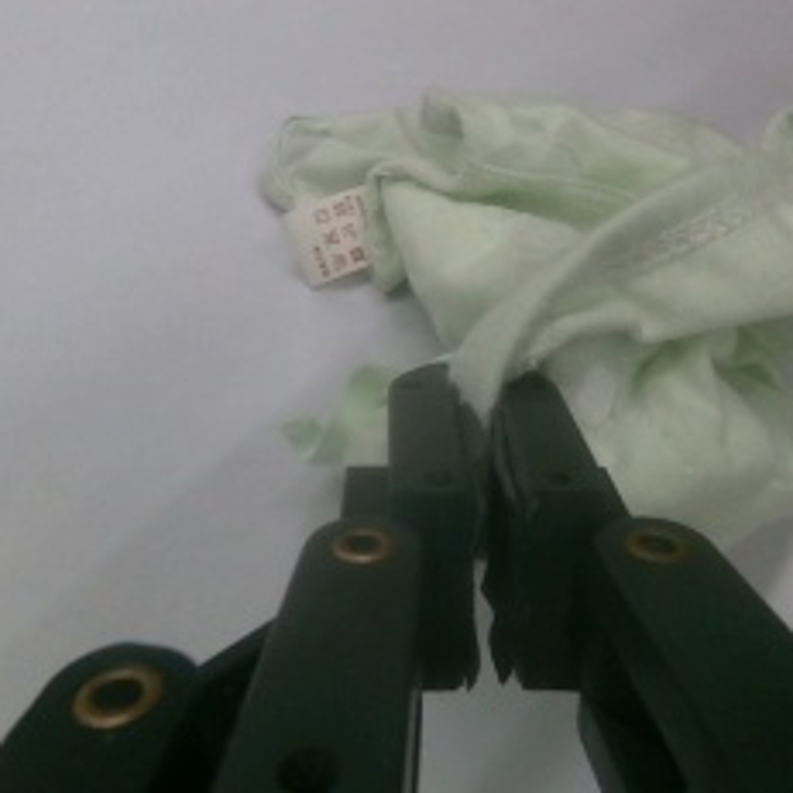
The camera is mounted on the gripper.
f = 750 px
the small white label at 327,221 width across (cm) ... 1.9
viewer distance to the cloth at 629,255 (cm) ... 11.4
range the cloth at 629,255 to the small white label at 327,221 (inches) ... 4.0
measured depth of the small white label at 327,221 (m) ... 0.198
